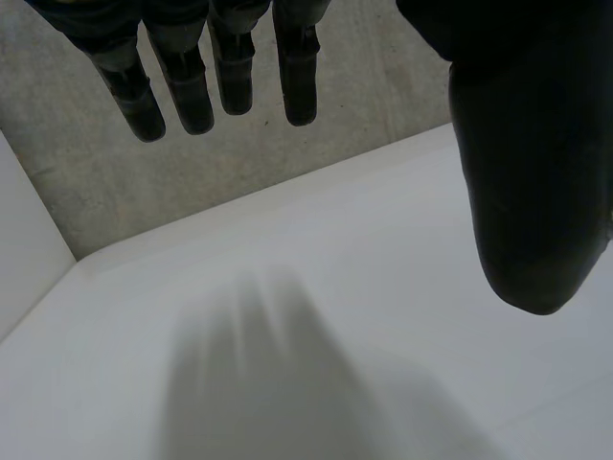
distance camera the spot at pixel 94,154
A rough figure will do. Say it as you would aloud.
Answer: Fifty-six centimetres.
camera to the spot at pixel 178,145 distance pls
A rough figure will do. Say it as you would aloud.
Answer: Fifty-eight centimetres.
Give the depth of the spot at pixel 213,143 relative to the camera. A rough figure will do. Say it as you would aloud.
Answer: Fifty-nine centimetres.
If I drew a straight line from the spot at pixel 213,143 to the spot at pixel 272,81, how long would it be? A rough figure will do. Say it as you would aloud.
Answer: Thirteen centimetres.
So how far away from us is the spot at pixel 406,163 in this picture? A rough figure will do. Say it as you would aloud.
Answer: Fifty-four centimetres.
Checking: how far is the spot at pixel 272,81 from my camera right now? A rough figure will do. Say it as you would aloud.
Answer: Fifty-nine centimetres.
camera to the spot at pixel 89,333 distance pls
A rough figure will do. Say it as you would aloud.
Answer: Thirty-four centimetres.
